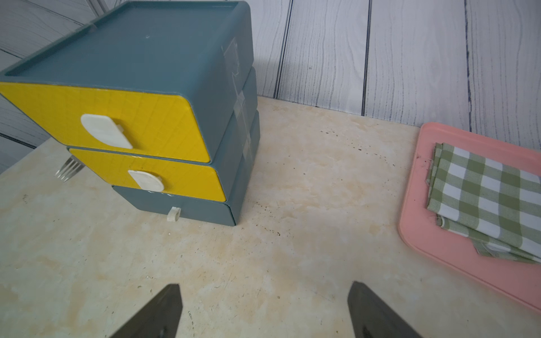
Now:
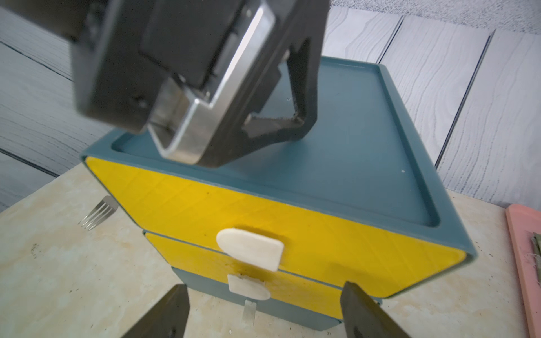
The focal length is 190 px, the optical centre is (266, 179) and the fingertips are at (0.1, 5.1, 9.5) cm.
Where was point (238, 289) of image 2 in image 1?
[143, 184]
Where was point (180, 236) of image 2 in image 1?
[85, 143]
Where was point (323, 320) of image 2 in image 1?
[220, 209]
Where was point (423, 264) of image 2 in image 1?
[183, 115]
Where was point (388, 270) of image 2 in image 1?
[181, 130]
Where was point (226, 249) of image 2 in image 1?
[97, 137]
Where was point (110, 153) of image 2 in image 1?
[4, 77]
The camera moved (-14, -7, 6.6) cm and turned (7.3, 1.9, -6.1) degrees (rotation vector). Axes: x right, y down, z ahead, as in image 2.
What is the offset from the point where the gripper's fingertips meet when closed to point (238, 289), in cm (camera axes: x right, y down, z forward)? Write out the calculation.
Same point in image 1: (143, 184)
Lens distortion: small
Corrected for the turn = (143, 184) rotated by (-7.3, -1.9, 6.1) degrees = (132, 195)
Disparity in x = 132 − 238 = -106 px
Pixels from centre = 132 − 266 = -134 px
Depth = (focal length × move right − pixels from centre × move ahead) ÷ disparity = (190 × (-14) − (-134) × 6.6) ÷ (-106) = (-2660 − (-884.4)) ÷ (-106) = -1775.6 ÷ (-106) = 16.8 cm
Right of the camera ≈ -2.5 cm
Down from the camera ≈ 9.1 cm
From the fingertips = (right, down, depth) − fingertips = (-2.5, 9.1, 16.8) − (0.1, 5.1, 9.5) = (-2.6, 4.0, 7.3) cm
Between the fingers? no
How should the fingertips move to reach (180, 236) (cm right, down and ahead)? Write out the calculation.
Same point in image 1: (85, 143)
Lens distortion: small
Corrected for the turn = (85, 143) rotated by (-7.3, -1.9, 6.1) degrees = (81, 147)
Disparity in x = 81 − 180 = -99 px
Pixels from centre = 81 − 266 = -185 px
Depth = (focal length × move right − pixels from centre × move ahead) ÷ disparity = (190 × (-14) − (-185) × 6.6) ÷ (-99) = (-2660 − (-1221)) ÷ (-99) = -1439 ÷ (-99) = 14.5 cm
Right of the camera ≈ -6.6 cm
Down from the camera ≈ 4.1 cm
From the fingertips = (right, down, depth) − fingertips = (-6.6, 4.1, 14.5) − (0.1, 5.1, 9.5) = (-6.7, -1.0, 5.0) cm
Between the fingers? no
